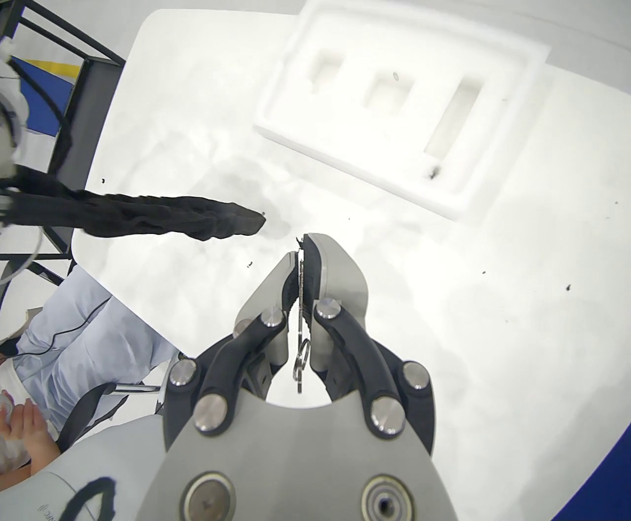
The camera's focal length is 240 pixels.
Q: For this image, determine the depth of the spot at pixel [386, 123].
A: about 28 cm
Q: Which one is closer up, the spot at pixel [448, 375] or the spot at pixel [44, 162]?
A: the spot at pixel [448, 375]
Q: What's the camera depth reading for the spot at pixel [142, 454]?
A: about 37 cm
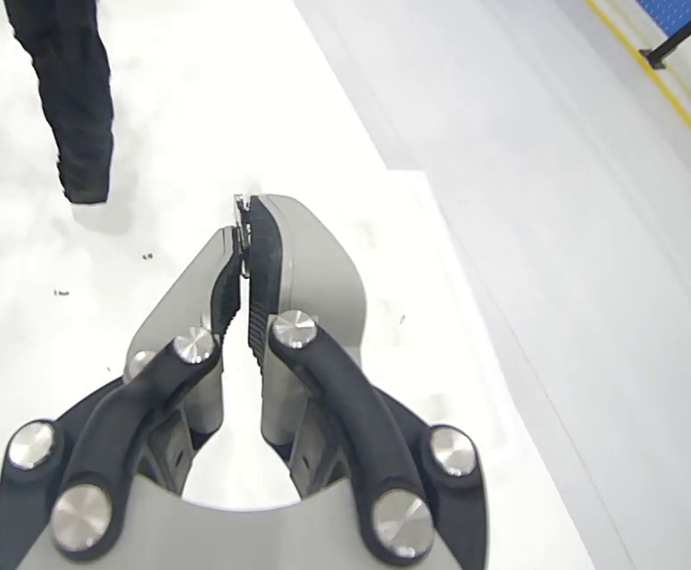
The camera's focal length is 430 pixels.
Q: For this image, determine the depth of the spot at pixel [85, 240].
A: about 35 cm
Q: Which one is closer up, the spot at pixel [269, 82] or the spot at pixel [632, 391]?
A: the spot at pixel [269, 82]
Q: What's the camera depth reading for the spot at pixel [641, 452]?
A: about 142 cm
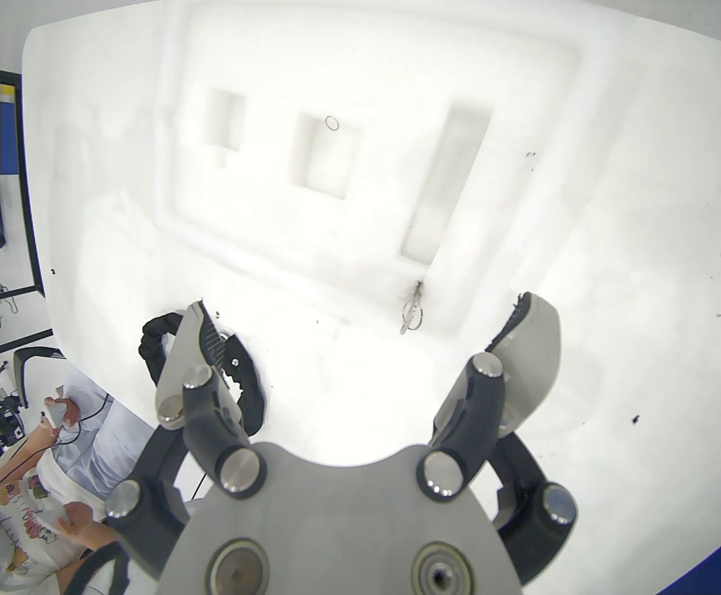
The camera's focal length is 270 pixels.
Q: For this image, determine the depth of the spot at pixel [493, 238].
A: about 16 cm
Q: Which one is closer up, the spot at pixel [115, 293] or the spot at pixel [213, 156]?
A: the spot at pixel [213, 156]
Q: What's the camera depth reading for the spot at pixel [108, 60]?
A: about 28 cm
